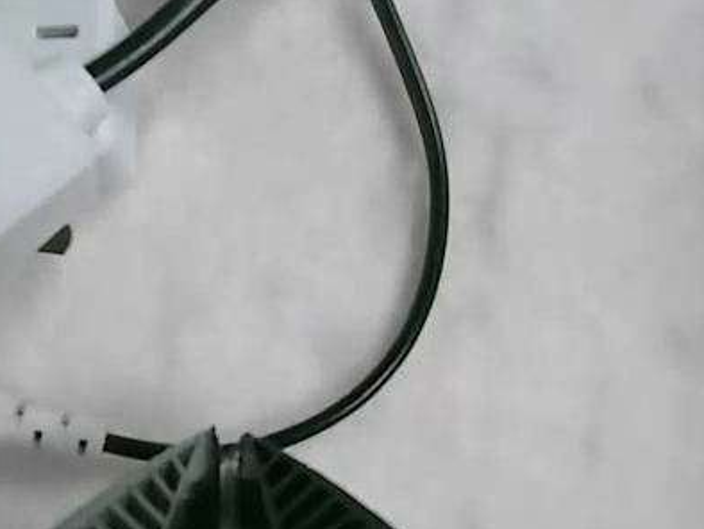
Prompt: If you measured straight from the surface at (133,22) to the surface at (315,118) with a ruler, what would you get?
Response: 4.0 centimetres

Prompt: In three-dimensional space, how far apart are the surface at (611,81) and the surface at (399,263)?
Response: 5.5 centimetres

Prompt: Could you tell me how far apart the surface at (188,431) and the surface at (397,159) really are?
Response: 6.4 centimetres

Prompt: Looking at this photo, what's the depth of the surface at (611,81)?
Response: 16.7 centimetres

